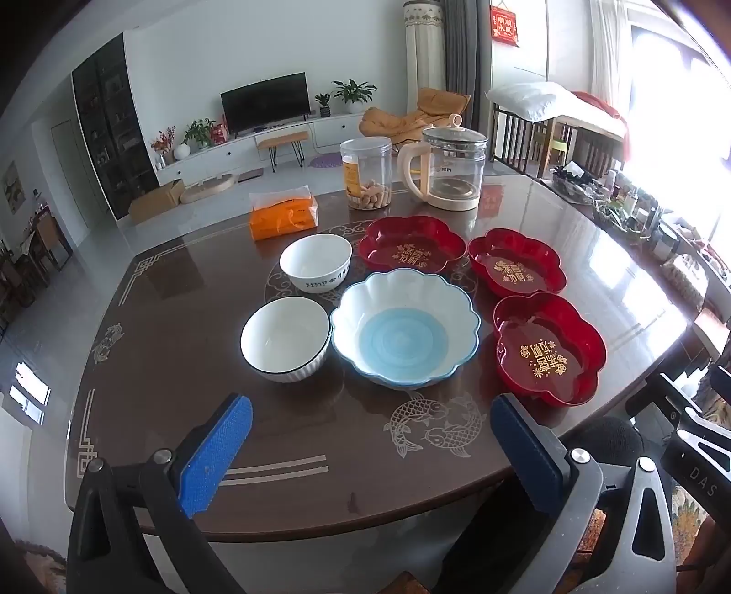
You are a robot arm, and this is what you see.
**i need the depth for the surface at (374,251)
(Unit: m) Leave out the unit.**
0.491

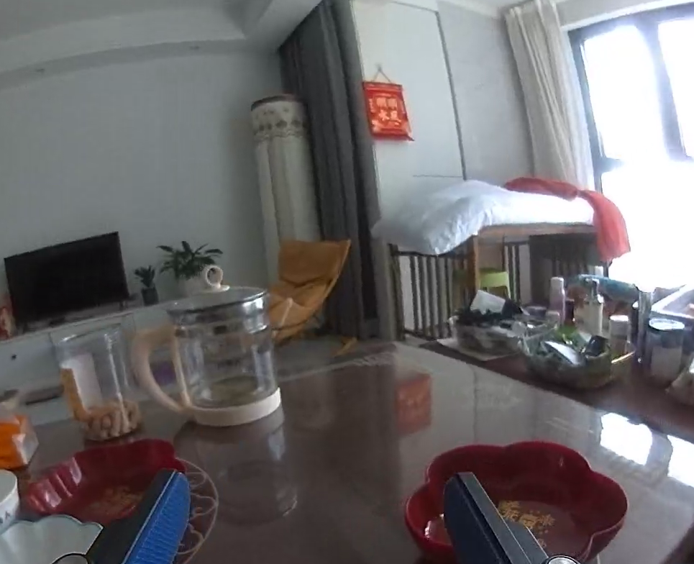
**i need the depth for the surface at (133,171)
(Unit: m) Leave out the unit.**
2.859

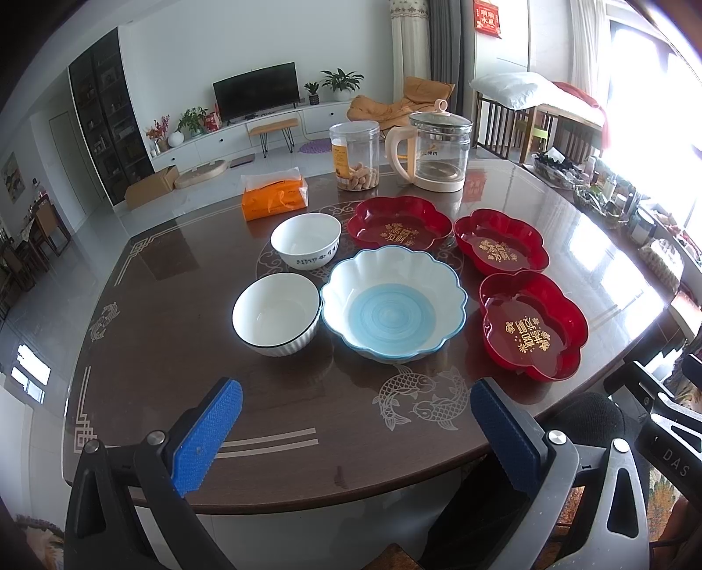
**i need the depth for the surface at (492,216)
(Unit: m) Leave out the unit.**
0.462

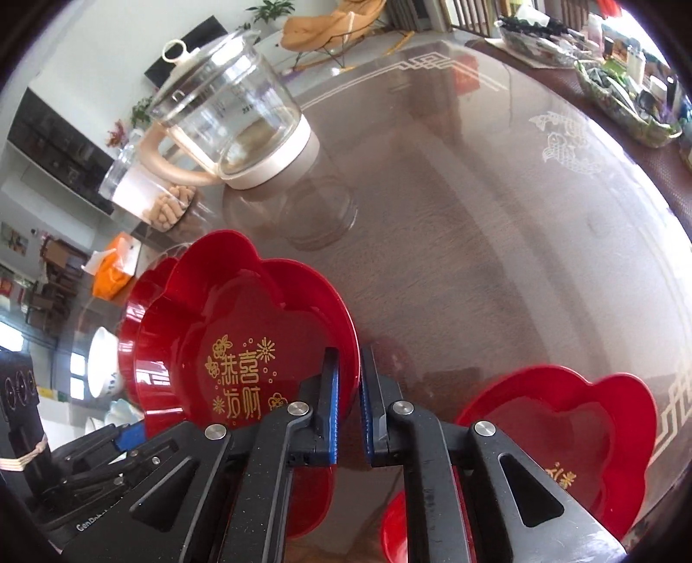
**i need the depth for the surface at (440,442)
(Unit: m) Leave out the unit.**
0.060

